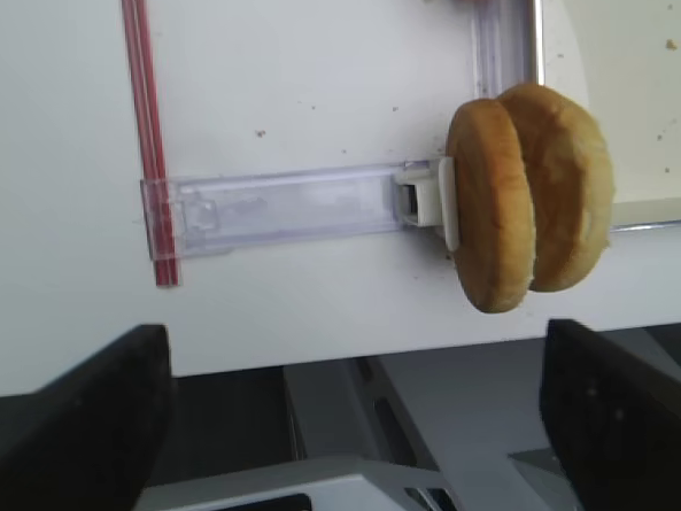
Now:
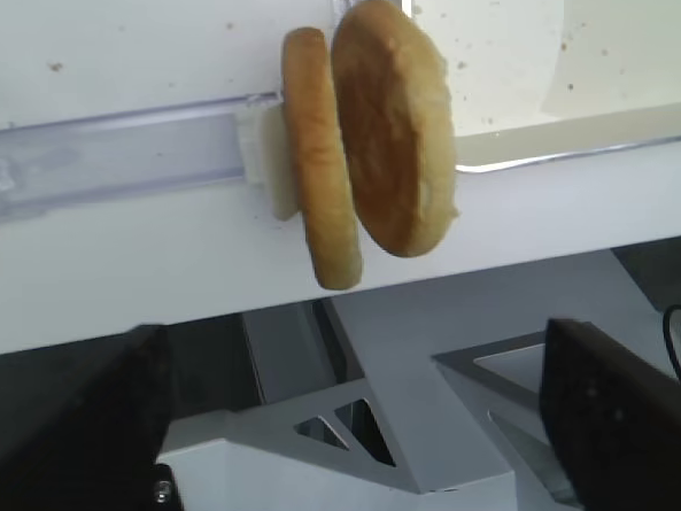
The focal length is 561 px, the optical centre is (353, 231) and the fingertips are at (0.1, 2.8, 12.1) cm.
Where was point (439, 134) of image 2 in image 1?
[601, 171]
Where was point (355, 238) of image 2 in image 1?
[531, 253]
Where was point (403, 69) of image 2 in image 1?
[567, 124]
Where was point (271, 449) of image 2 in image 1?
[393, 497]
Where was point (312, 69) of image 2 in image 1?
[500, 121]
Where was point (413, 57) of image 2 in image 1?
[575, 116]
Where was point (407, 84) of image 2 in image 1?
[572, 135]
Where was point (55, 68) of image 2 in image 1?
[260, 134]
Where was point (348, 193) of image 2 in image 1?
[531, 213]
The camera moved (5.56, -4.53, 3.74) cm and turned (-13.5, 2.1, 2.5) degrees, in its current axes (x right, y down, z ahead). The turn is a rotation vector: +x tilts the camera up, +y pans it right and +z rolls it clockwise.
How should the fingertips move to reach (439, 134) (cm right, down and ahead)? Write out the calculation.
Match in image 1: (601, 171)
Lens distortion: small
Without the rotation = (601, 171) rotated by (13.5, -2.1, -2.5) degrees = (584, 22)
Disparity in x = 584 - 439 = 145 px
Pixels from centre = 584 - 353 = 231 px
Depth = (focal length * move right - pixels from centre * move ahead) / disparity = (561 * 5.56 - 231 * 3.74) / 145 = (3119.16 - 863.94) / 145 = 2255.22 / 145 = 15.6 cm
Right of the camera = (x - centre x) * depth / focal length = (439 - 353) * 15.6 / 561 = 2.4 cm
Down from the camera = (y - centre y) * depth / focal length = (134 - 231) * 15.6 / 561 = -2.7 cm
Offset = (right, down, depth) - fingertips = (2.4, -2.7, 15.6) - (0.1, 2.8, 12.1) = (2.3, -5.5, 3.5) cm
If I closed now, would that point be between the fingertips? no
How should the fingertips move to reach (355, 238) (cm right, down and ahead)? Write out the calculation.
Match in image 1: (531, 253)
Lens distortion: small
Without the rotation = (531, 253) rotated by (13.5, -2.1, -2.5) degrees = (510, 112)
Disparity in x = 510 - 355 = 155 px
Pixels from centre = 510 - 353 = 157 px
Depth = (focal length * move right - pixels from centre * move ahead) / disparity = (561 * 5.56 - 157 * 3.74) / 155 = (3119.16 - 587.18) / 155 = 2531.98 / 155 = 16.3 cm
Right of the camera = (x - centre x) * depth / focal length = (355 - 353) * 16.3 / 561 = 0.1 cm
Down from the camera = (y - centre y) * depth / focal length = (238 - 231) * 16.3 / 561 = 0.2 cm
Offset = (right, down, depth) - fingertips = (0.1, 0.2, 16.3) - (0.1, 2.8, 12.1) = (0.0, -2.6, 4.2) cm
If I closed now, would that point be between the fingertips? no
